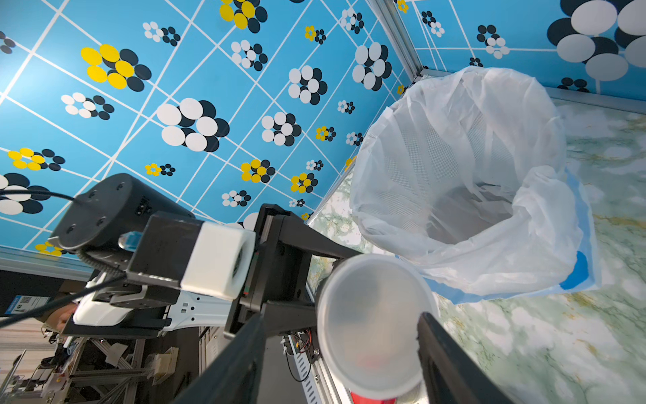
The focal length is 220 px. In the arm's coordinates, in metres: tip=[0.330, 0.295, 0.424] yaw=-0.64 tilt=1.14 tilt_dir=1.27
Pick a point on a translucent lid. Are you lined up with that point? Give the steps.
Translucent lid: pixel (375, 295)
Where the gripper would land, going straight down: (337, 326)
Offset right in the picture ≈ 0.014 m
Offset up in the picture ≈ 0.012 m
Picture right, in the arm's axes = (cos(yaw), sin(yaw)) = (cos(-0.64), sin(-0.64)) = (0.802, -0.597)
Picture up, in the arm's axes = (-sin(yaw), cos(yaw)) = (0.597, 0.802)
Move = offset right × picture right + offset up × picture up = 0.014 × (0.802, -0.597) + 0.012 × (0.597, 0.802) = (0.018, 0.001) m
New position = tip + move = (0.330, 0.295) + (0.018, 0.001) = (0.348, 0.296) m
Distance to move = √(0.018² + 0.001²) = 0.018 m
Lined up (within 0.02 m)? 0.018 < 0.02, so yes
